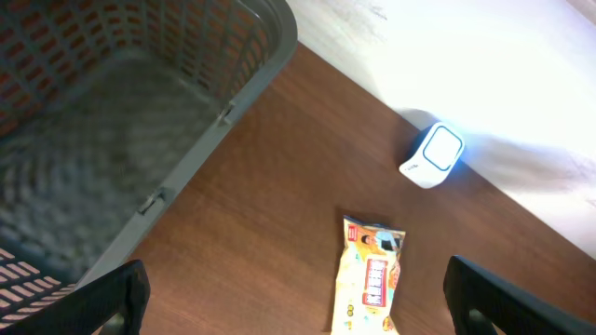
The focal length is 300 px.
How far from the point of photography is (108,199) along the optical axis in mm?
452

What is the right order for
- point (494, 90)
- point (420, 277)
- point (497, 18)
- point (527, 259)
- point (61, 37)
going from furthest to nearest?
point (527, 259) > point (420, 277) > point (494, 90) > point (497, 18) > point (61, 37)

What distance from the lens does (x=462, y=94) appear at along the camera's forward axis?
0.619 m

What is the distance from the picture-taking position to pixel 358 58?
2.207ft

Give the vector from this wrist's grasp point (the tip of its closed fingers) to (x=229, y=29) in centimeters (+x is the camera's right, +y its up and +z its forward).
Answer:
(-9.4, 22.5, 31.7)

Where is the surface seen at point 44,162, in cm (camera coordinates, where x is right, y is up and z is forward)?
(-37.2, 0.9, 43.7)

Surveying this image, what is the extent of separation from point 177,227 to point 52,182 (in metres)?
0.186

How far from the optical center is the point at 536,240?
781mm

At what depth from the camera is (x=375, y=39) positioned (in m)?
0.614

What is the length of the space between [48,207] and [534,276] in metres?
1.013

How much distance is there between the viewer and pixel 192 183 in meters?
0.529

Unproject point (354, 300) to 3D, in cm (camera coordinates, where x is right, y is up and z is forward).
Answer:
(9.9, -23.7, 54.3)

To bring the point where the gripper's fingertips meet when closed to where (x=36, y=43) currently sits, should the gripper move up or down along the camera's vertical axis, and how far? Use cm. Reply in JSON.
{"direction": "up", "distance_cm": 19.1}

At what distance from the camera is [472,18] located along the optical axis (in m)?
0.497

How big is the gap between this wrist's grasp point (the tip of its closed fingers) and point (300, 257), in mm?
481

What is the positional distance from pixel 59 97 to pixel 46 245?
223 mm

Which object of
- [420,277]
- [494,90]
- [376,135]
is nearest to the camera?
[494,90]

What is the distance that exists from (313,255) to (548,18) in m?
0.535

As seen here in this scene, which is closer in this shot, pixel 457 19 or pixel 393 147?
pixel 457 19

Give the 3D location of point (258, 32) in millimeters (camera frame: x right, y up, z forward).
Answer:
(-52, 176, 388)

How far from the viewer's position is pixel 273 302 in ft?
1.705

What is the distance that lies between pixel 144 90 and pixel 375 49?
1.501 ft

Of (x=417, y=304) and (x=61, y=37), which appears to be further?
(x=417, y=304)

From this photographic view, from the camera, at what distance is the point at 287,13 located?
356 mm

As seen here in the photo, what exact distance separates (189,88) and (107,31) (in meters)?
0.147

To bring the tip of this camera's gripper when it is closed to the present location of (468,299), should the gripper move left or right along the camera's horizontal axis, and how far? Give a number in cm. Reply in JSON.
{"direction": "right", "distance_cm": 4.8}

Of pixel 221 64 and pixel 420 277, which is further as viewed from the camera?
pixel 420 277
